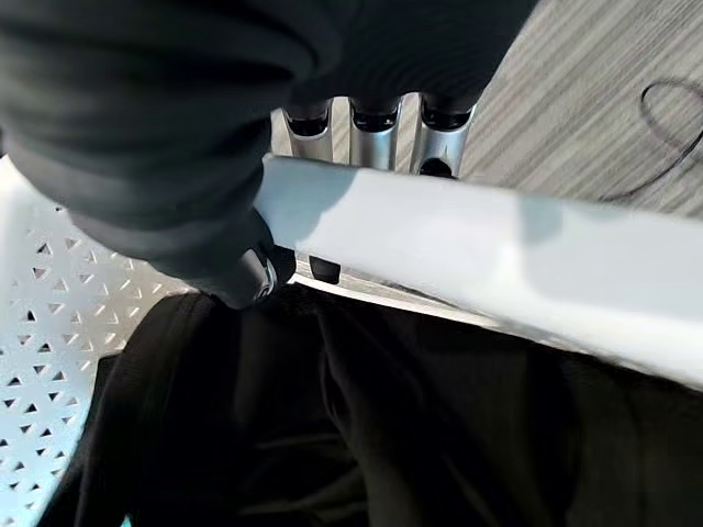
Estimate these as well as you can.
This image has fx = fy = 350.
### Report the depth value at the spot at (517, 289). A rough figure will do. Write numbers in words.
seventy-five millimetres

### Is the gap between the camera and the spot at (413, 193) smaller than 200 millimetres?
yes

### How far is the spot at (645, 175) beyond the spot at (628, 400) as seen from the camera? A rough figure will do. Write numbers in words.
four hundred forty-two millimetres

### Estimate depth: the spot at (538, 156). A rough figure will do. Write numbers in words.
six hundred sixty-three millimetres

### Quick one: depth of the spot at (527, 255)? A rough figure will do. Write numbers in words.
seventy-three millimetres

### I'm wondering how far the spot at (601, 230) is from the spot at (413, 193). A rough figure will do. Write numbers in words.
thirty-eight millimetres

